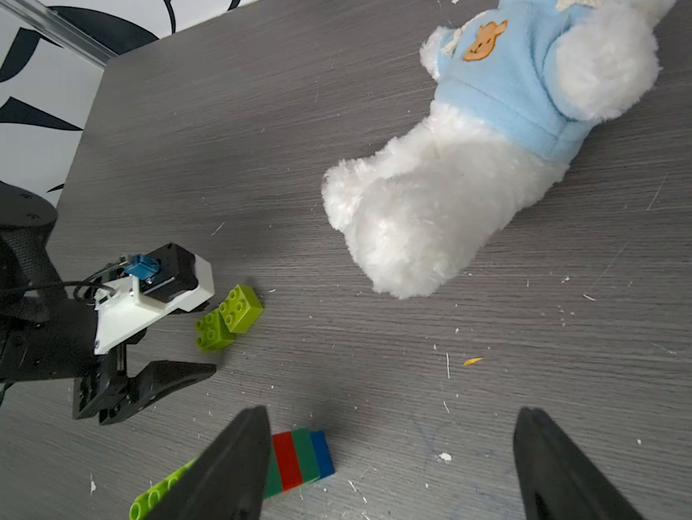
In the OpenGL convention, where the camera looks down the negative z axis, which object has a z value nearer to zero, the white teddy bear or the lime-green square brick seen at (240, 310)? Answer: the white teddy bear
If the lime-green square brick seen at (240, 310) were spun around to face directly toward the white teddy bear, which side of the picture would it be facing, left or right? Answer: right
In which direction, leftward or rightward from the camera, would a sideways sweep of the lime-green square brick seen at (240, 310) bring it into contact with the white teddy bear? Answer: rightward
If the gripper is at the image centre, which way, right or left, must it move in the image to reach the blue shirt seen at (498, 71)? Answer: right
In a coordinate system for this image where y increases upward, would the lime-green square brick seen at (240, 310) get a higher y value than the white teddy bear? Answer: no
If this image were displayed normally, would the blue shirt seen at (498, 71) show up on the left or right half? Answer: right
